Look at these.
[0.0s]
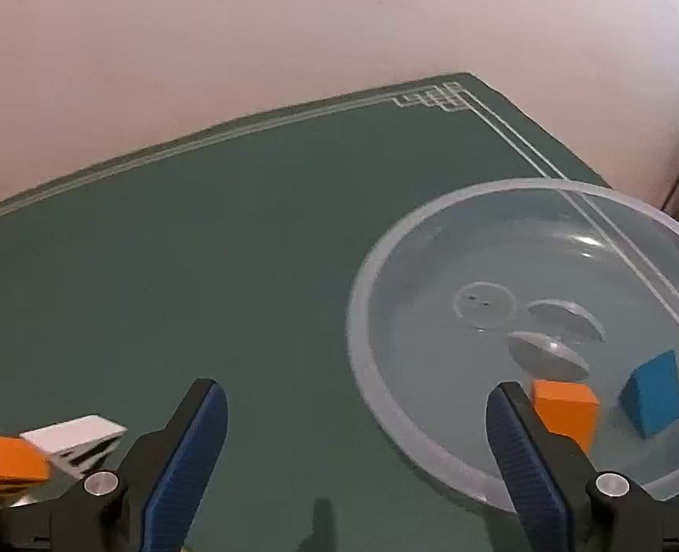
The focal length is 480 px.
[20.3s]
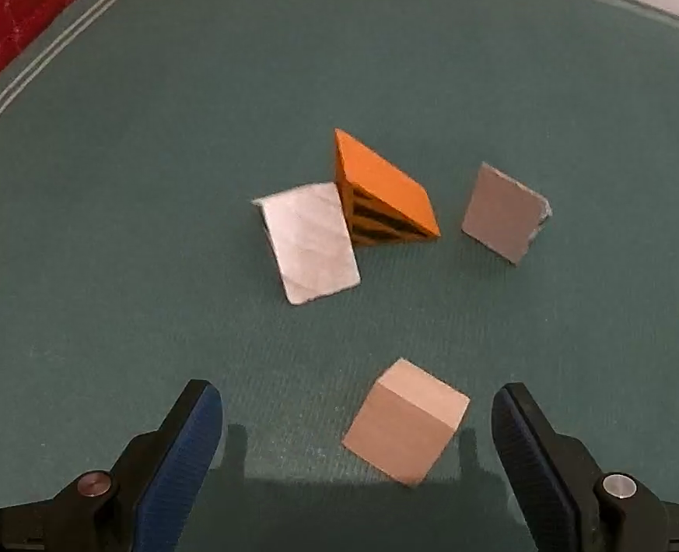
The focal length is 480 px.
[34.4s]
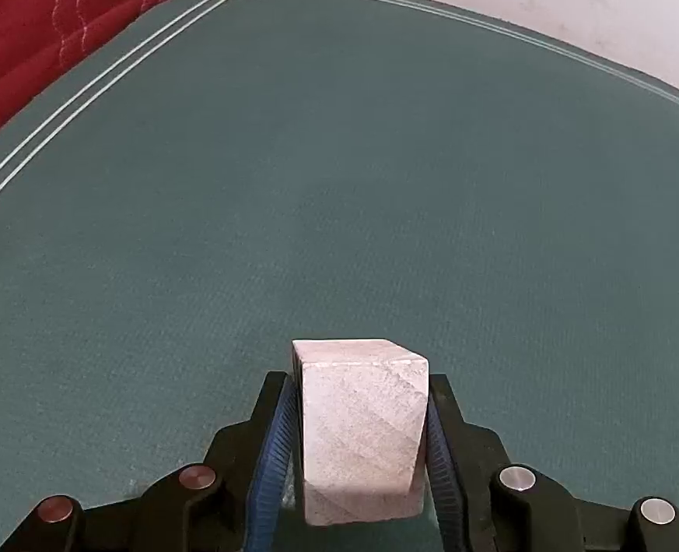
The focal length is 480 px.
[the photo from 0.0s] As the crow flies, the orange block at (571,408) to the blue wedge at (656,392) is 2.1 inches.
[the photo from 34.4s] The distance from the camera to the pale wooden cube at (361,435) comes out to 4.1 inches.
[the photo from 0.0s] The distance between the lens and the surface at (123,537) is 2.5 inches.
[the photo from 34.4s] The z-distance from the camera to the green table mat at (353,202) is 8.9 inches.
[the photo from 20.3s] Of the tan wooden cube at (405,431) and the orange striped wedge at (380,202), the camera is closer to the tan wooden cube.
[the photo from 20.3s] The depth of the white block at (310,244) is 6.9 inches.
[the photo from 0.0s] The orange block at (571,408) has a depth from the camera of 7.2 inches.
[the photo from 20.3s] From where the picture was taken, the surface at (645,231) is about 7.8 inches away.
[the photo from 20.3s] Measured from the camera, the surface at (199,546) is 4.9 inches away.
